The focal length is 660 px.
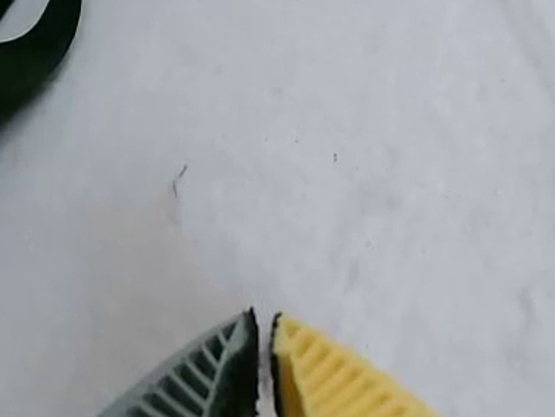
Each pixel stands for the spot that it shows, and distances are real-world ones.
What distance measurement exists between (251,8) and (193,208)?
0.318 ft

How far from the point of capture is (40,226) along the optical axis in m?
0.25

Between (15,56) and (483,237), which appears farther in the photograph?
(15,56)

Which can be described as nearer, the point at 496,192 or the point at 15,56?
the point at 496,192

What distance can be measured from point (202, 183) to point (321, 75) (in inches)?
2.43

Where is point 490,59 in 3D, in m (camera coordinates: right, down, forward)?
(0.077, -0.054, 0.237)

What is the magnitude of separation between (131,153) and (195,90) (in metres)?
0.04

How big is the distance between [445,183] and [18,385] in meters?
0.15

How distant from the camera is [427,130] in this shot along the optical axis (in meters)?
0.23

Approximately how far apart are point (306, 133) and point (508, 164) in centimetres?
7.1

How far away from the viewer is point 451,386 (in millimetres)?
186

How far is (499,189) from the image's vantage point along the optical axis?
8.32 inches

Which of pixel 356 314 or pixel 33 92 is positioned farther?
pixel 33 92

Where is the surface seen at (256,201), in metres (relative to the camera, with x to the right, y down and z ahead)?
(-0.007, -0.003, 0.233)

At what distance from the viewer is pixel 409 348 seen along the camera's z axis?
0.19 meters

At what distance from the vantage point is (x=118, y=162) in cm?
25.7

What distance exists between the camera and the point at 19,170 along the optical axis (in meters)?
0.27

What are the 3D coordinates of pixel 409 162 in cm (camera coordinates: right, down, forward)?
(4.5, -1.6, 22.4)

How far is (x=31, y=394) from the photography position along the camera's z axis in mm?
219

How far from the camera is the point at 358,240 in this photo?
0.706 ft

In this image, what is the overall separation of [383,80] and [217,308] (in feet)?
0.34
